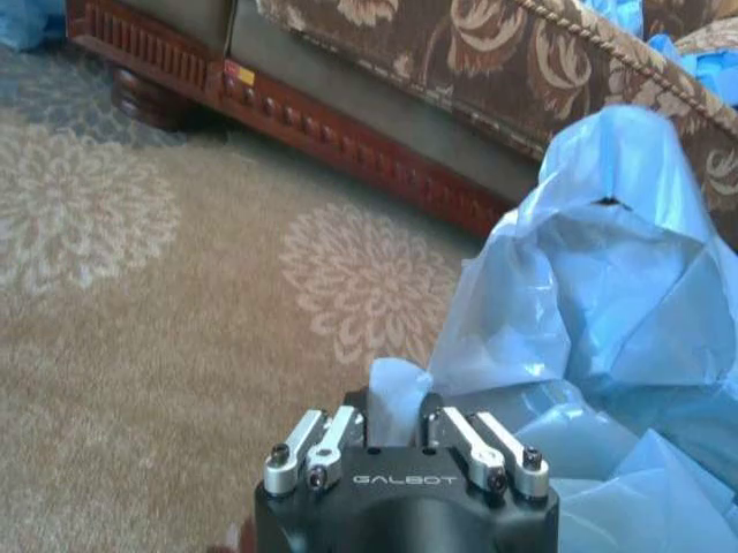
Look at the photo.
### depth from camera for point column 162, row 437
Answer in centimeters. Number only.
39.2

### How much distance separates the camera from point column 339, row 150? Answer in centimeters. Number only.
78.7

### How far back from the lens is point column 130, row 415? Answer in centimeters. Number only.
39.3

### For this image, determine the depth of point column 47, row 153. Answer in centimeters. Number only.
59.3

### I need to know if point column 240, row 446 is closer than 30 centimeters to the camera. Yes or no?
No

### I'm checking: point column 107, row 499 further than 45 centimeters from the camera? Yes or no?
No

